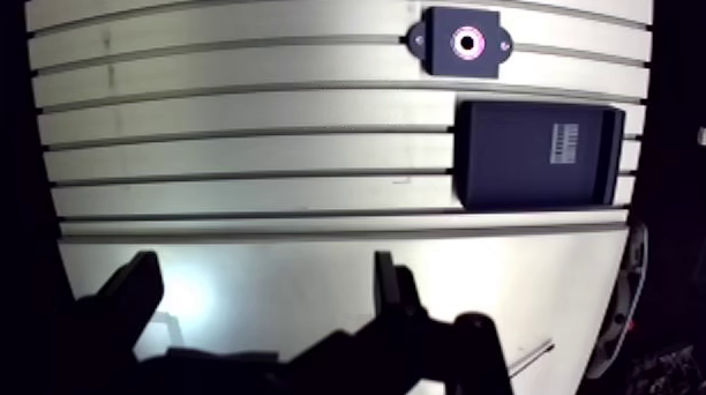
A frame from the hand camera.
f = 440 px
Point (342, 165) has a depth from the camera of 50.0 centimetres.
From the viewpoint of this photo, point (607, 171) is 49.1 centimetres away.
The straight-line distance between point (518, 206) and point (342, 165) is 21.9 centimetres.
The distance from point (342, 43) to point (314, 24) is 3.6 centimetres.
In camera coordinates, point (314, 24) has a depth of 44.2 centimetres.
